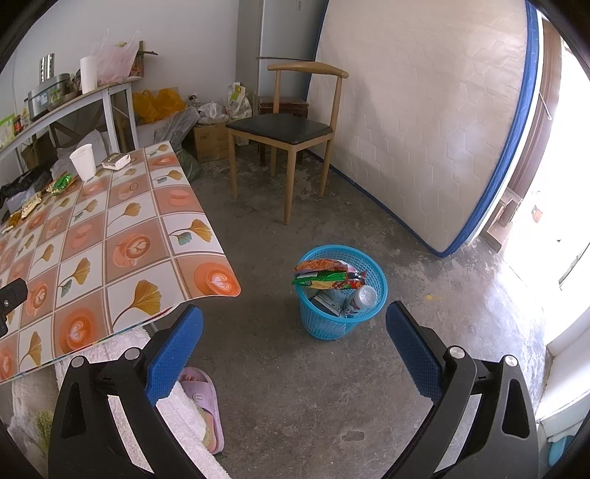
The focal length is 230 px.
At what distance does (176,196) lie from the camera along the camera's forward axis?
350 millimetres

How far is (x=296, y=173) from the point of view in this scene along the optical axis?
1.434 m

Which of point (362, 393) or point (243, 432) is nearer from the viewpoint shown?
point (243, 432)

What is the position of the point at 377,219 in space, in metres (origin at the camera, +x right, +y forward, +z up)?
(0.460, 1.157, 0.130)

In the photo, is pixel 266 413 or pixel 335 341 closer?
pixel 266 413

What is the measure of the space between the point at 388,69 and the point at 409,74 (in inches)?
5.67

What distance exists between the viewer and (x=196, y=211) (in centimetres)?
34.3

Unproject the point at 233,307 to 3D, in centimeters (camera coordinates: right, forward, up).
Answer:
(-19.6, 73.0, -21.5)

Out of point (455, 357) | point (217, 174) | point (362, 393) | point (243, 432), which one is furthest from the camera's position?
point (217, 174)

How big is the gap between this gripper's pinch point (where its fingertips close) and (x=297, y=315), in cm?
63.3

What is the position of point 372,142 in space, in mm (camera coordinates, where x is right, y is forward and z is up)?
(456, 1143, 572)

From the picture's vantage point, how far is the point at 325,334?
61.8 cm

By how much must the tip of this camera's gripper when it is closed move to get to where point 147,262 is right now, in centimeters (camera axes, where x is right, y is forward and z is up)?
(-17.6, 10.6, 1.4)

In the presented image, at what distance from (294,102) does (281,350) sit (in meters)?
1.314

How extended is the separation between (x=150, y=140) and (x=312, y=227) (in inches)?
53.04

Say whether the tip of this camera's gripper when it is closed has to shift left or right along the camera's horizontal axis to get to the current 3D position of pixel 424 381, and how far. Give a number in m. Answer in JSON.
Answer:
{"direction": "right", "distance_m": 0.049}

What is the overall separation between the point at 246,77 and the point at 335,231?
1552 mm

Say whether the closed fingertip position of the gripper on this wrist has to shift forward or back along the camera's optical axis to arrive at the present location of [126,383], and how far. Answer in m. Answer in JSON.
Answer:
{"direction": "back", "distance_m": 0.082}

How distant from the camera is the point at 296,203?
3.885 feet

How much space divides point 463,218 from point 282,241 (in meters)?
0.842

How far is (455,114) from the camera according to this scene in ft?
2.210

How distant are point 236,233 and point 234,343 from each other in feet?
1.673

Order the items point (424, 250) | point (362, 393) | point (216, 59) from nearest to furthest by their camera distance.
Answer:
point (362, 393) → point (424, 250) → point (216, 59)

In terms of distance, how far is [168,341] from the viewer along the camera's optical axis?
75mm

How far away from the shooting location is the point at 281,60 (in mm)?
1332

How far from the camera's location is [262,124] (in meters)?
0.904

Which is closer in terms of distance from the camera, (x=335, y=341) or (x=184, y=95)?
(x=335, y=341)
